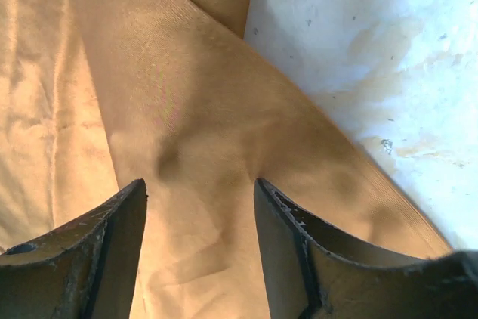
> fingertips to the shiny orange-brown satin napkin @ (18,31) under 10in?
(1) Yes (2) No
(1)
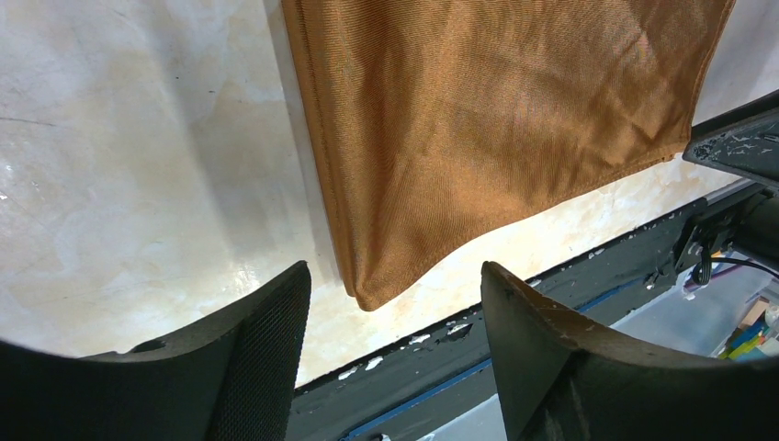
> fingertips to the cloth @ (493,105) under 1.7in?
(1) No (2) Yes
(1)
